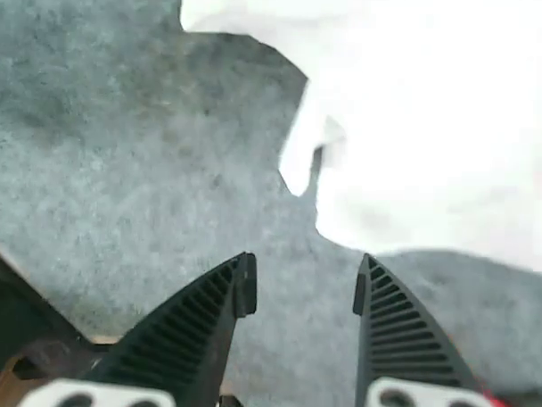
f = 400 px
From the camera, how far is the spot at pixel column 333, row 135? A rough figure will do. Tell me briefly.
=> Roughly 187 mm from the viewpoint.
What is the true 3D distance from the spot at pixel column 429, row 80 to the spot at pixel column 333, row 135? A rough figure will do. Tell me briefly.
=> ~48 mm
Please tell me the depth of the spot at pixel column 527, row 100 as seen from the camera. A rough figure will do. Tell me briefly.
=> I'd say 182 mm.
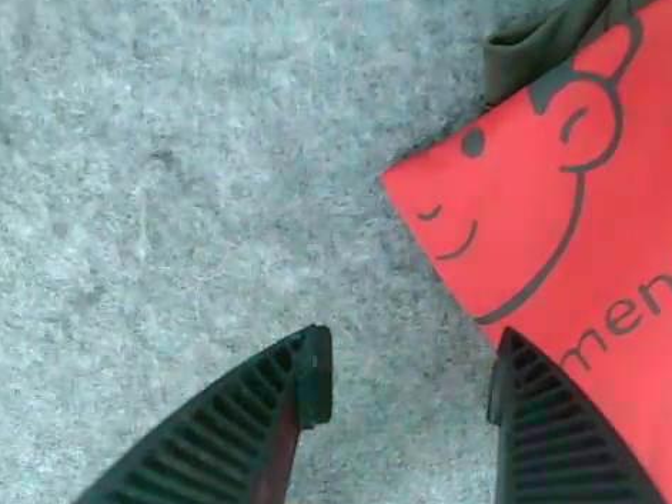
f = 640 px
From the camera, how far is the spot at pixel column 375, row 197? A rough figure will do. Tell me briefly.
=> Roughly 217 mm from the viewpoint.
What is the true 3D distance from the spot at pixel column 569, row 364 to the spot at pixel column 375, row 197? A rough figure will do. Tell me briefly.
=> ~83 mm
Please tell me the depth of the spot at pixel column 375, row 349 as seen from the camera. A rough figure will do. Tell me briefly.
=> I'd say 241 mm.
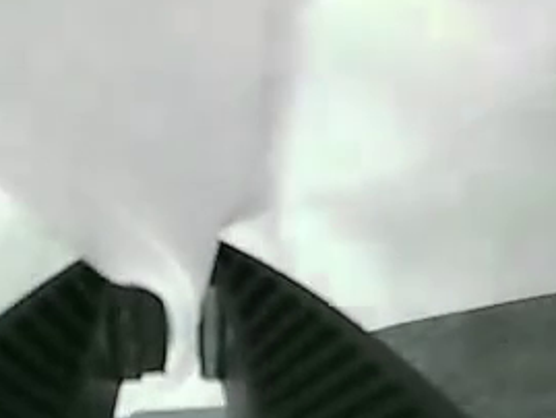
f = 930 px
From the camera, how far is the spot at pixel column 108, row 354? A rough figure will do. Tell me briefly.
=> Roughly 113 mm from the viewpoint.
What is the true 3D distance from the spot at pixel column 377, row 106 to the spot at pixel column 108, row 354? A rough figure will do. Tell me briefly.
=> ~73 mm
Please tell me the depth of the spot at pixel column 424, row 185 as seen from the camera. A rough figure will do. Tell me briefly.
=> I'd say 177 mm.
